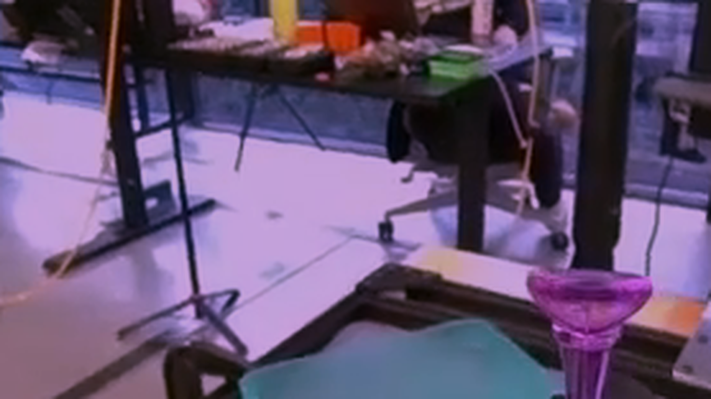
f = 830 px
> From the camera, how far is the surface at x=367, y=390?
0.58 metres
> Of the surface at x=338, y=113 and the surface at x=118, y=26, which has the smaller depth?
The surface at x=118, y=26
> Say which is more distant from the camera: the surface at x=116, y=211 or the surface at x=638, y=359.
The surface at x=116, y=211
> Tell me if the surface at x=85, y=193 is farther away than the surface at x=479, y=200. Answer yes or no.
Yes
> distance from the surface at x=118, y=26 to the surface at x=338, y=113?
1.77 metres
